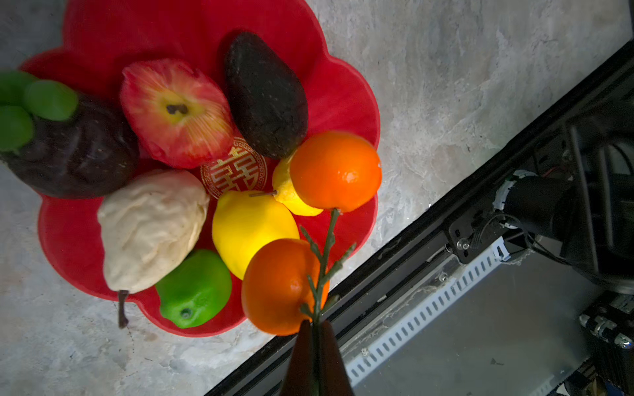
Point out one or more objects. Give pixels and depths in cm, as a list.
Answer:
- fruit bowl (79, 240): 16.1 cm

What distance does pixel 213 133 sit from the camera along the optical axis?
0.142m

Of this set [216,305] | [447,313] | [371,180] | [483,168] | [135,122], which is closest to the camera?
[371,180]

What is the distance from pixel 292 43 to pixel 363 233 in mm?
157

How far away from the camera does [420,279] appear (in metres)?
0.300

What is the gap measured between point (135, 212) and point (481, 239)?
14.32 inches

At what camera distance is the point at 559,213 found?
225mm

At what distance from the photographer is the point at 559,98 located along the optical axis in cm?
28.5

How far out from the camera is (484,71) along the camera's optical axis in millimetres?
250

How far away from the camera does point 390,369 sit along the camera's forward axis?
32.5cm

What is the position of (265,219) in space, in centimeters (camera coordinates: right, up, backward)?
(-3.6, -1.2, -17.1)

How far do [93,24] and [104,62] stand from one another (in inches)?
0.75

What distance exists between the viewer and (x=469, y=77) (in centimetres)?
24.8

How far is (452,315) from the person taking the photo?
12.98 inches

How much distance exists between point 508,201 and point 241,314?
12.63 inches

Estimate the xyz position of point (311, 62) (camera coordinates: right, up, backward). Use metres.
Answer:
(-0.001, 0.101, -0.170)

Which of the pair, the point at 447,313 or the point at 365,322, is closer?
the point at 365,322

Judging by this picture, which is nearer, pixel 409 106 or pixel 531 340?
pixel 409 106
